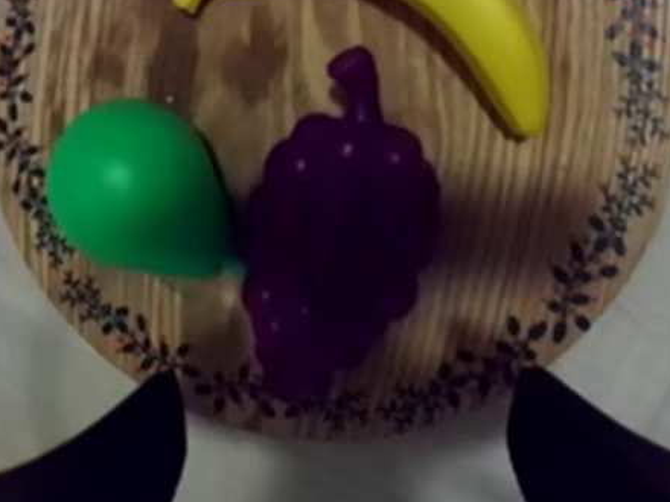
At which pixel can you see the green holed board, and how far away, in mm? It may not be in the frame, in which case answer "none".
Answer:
none
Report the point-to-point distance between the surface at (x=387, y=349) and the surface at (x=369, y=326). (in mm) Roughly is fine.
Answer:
36mm.
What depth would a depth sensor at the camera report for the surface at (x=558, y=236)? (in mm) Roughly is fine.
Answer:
230mm.
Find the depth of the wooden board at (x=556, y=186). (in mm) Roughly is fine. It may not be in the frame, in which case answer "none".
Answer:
228mm.
